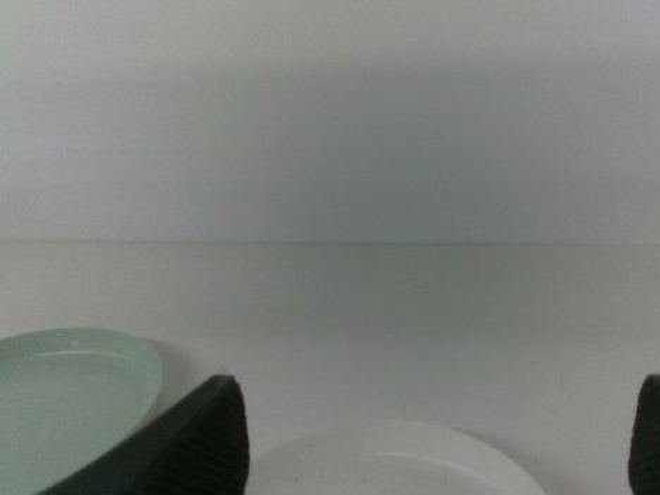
fingertip plane to the mint green bowl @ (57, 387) (inches): 11
the mint green bowl lateral offset from jaws (inches): 10 to the left
